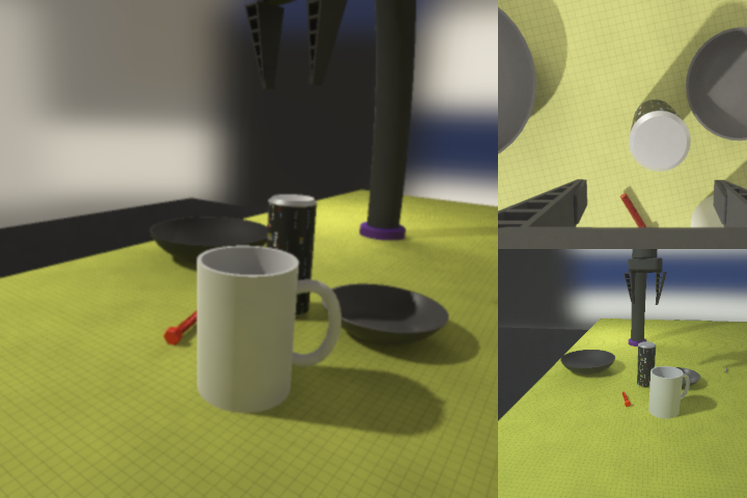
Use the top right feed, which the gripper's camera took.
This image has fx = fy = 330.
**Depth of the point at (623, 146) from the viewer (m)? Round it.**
about 0.42 meters

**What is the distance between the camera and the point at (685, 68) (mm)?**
about 399 millimeters

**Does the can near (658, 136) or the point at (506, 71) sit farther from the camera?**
the point at (506, 71)

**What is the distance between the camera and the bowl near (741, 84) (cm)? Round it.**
about 39 centimeters

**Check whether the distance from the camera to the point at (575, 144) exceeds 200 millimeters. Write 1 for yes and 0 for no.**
1

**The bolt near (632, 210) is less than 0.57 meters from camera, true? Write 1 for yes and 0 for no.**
1

